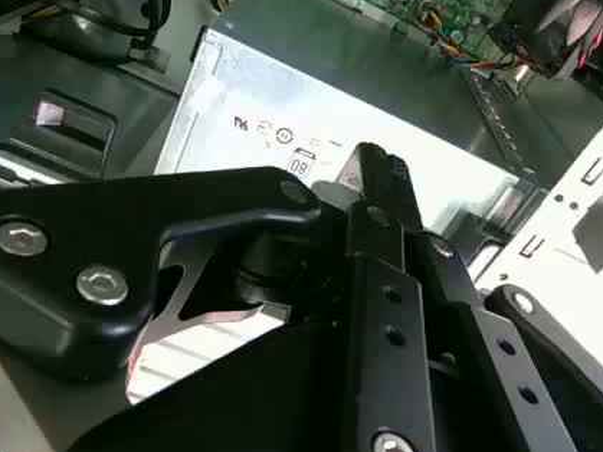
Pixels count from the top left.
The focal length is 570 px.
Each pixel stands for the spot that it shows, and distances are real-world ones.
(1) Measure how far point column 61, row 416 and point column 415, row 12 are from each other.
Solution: 12.1 inches.
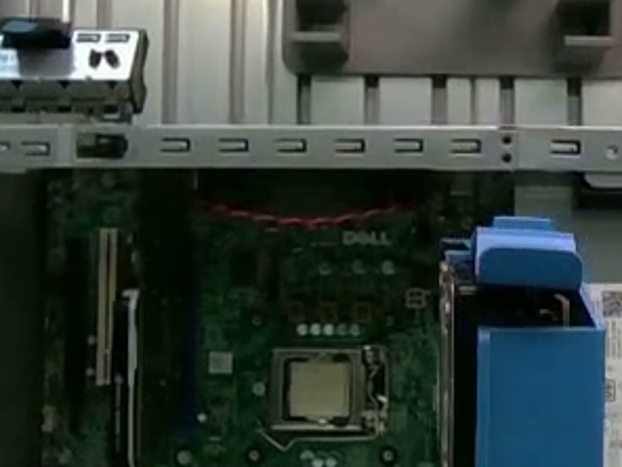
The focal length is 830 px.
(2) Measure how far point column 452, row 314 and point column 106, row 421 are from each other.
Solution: 15.5 inches.
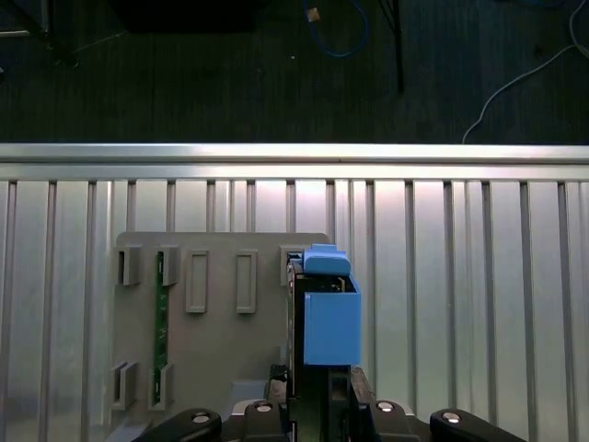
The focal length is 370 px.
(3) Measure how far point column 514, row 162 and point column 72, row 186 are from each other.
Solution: 17.8 inches.
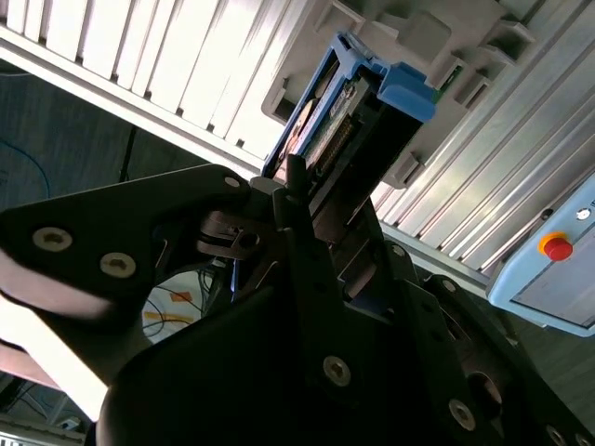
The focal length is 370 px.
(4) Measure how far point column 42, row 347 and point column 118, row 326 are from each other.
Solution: 0.6 inches.
